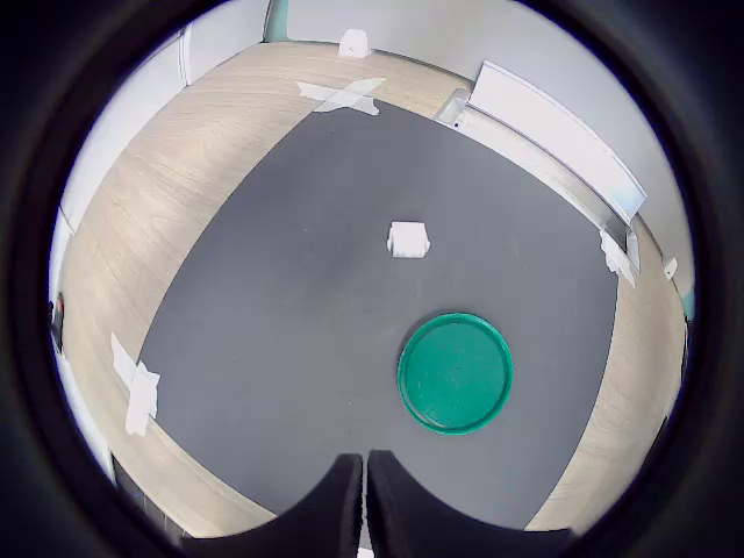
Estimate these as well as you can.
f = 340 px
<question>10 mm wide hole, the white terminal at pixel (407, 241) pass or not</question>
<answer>No</answer>
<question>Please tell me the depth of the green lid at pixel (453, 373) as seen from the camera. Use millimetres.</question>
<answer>217</answer>
